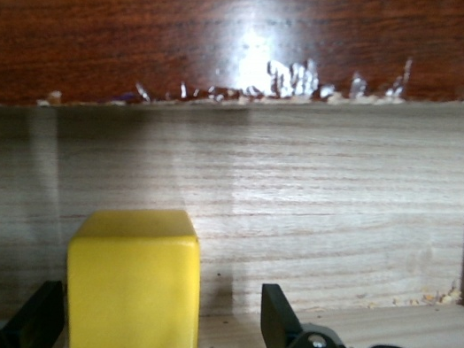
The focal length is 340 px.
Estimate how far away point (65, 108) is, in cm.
16.6
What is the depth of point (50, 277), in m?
0.17
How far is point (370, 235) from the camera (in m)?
0.19
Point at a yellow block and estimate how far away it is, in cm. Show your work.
Pixel: (134, 259)
Endpoints: (68, 287), (199, 284)
Span in pixels = sqrt((199 - 68)^2 + (287 - 284)^2) = 131 px
Physical span ≈ 4.8 cm
Depth = focal length * physical span / span in pixels = 340 * 4.8 / 131 = 12.5 cm
